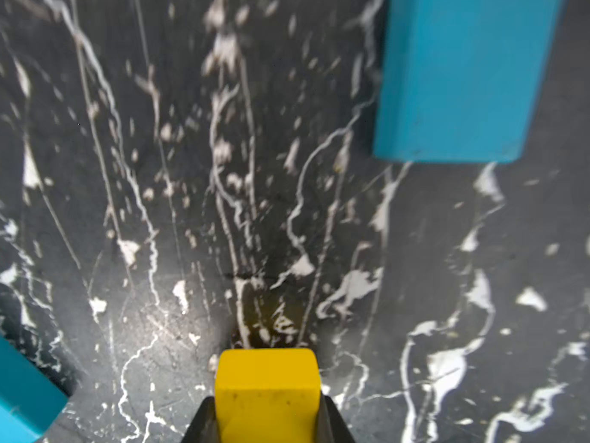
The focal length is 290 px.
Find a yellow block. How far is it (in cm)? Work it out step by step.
Pixel: (266, 385)
Endpoints: (218, 423), (315, 423)
Size in the image = 315 - 218 = 97 px
True size: about 2.8 cm
Distance = focal length * true size / size in the image = 290 * 2.8 / 97 = 8.4 cm
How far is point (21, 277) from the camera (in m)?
0.090
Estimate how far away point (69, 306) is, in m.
0.093
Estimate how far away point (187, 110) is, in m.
0.076
